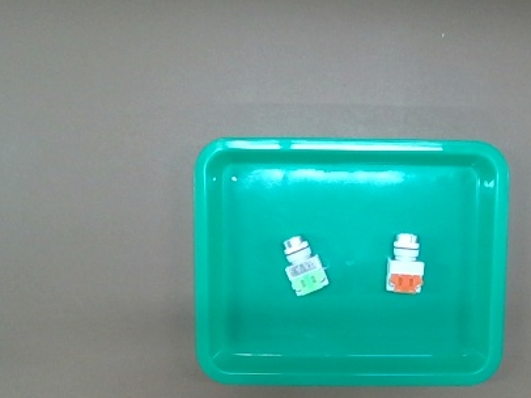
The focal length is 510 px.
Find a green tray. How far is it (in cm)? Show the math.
Position in the image: (345, 195)
Edges: (195, 261), (505, 261)
Apparent size = 505 - 195 = 310 px
Real size ≈ 32.9 cm
Distance = focal length · real size / apparent size = 510 · 32.9 / 310 = 54.1 cm
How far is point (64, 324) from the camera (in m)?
0.564
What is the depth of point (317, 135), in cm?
55.4
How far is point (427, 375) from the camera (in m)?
0.546
